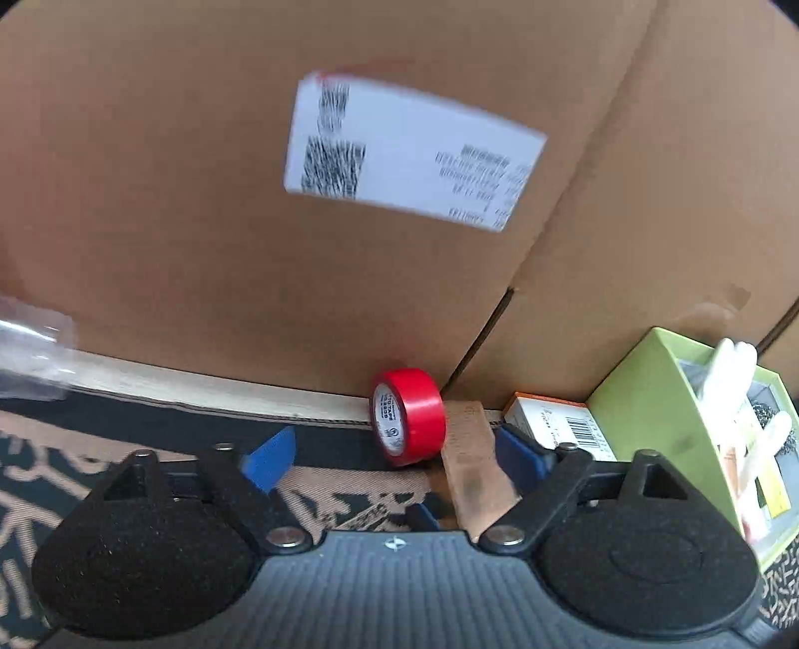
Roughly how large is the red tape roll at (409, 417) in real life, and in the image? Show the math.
Real size: about 4.5 cm
Edges: (393, 370), (421, 460)
Size in the image = sqrt((421 - 393)^2 + (460 - 370)^2) = 94 px
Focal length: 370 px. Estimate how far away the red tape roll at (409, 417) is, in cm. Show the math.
Depth = focal length * real size / size in the image = 370 * 4.5 / 94 = 17.7 cm
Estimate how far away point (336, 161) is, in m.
0.113
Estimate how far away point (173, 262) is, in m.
0.132
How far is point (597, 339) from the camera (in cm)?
19.5
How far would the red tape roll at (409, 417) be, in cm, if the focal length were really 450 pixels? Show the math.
Depth = focal length * real size / size in the image = 450 * 4.5 / 94 = 21.5 cm
